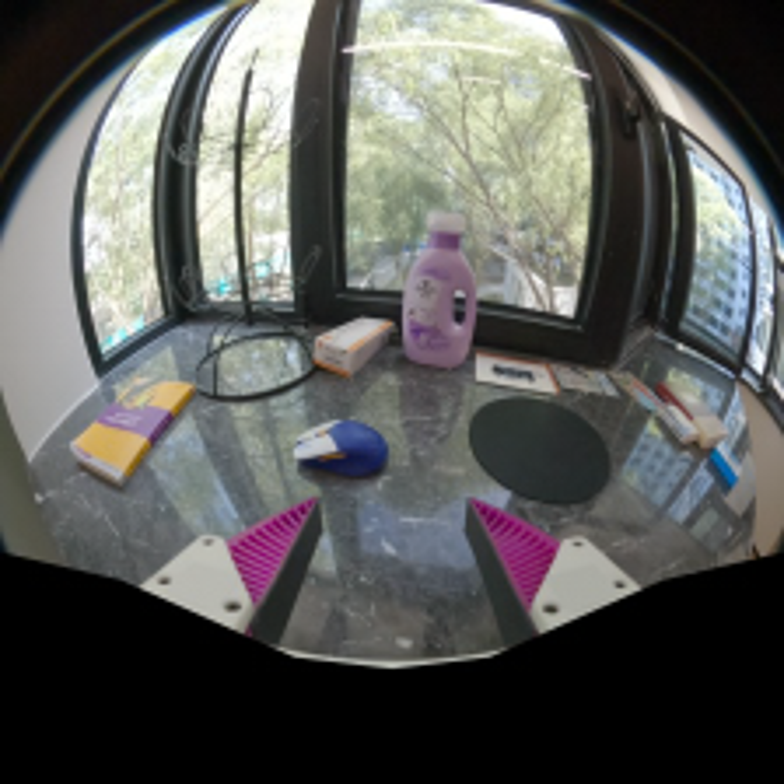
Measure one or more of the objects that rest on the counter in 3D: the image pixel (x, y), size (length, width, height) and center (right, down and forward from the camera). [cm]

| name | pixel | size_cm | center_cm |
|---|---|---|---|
| blue computer mouse | [337, 446] | [10.3, 4.9, 4.1] | [-5.6, 6.4, 34.0] |

